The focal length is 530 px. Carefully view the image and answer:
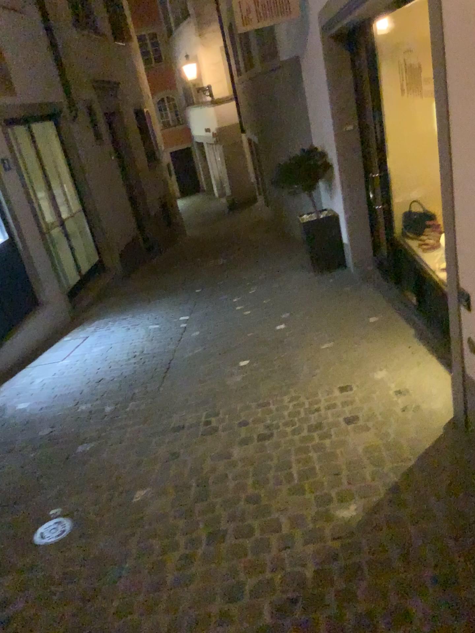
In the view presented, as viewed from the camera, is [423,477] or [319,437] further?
[319,437]

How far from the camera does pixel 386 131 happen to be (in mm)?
4559

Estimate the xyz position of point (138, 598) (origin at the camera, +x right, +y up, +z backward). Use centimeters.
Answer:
(-38, -111, -202)

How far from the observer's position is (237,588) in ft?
6.41

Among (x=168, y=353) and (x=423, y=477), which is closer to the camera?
(x=423, y=477)

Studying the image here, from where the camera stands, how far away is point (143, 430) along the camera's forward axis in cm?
340

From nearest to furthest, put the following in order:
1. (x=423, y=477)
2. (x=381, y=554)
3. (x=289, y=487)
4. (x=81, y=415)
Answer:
(x=381, y=554)
(x=423, y=477)
(x=289, y=487)
(x=81, y=415)

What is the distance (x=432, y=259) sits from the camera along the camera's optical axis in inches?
151

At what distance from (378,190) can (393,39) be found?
4.03 ft

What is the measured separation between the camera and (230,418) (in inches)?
130

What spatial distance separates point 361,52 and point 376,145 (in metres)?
0.77

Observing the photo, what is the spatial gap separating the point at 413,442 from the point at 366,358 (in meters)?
1.18

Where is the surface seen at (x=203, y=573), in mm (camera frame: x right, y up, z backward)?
(-131, -1037, -2066)

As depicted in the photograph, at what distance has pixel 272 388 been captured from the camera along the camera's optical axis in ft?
11.8

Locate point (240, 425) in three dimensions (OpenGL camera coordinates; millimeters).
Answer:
(22, -700, -3184)

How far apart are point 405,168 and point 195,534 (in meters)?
3.54

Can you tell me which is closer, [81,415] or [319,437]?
[319,437]

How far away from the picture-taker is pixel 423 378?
3.25m

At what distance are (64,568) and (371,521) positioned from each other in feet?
4.33

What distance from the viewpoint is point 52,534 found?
2506mm

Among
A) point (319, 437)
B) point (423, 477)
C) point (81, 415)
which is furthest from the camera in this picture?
point (81, 415)

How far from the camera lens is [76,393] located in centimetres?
425

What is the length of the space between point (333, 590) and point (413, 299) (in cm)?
267
